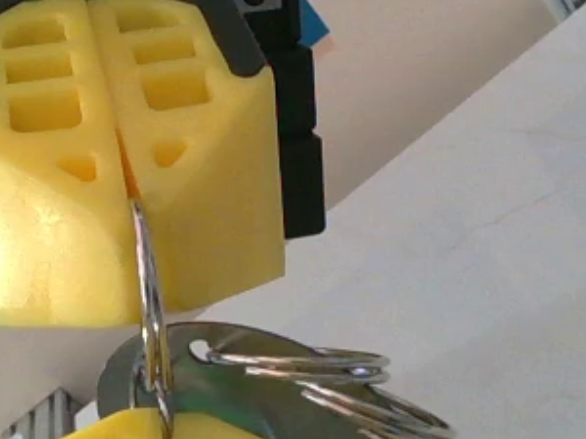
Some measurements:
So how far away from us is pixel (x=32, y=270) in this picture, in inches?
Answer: 3.9 inches
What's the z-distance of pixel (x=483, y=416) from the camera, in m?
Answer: 0.521 meters
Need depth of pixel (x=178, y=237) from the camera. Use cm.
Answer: 9.5 centimeters
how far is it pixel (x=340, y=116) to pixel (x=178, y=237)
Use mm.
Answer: 780 millimeters
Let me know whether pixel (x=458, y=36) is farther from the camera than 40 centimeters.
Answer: Yes
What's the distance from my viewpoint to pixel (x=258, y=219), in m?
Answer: 0.111 meters
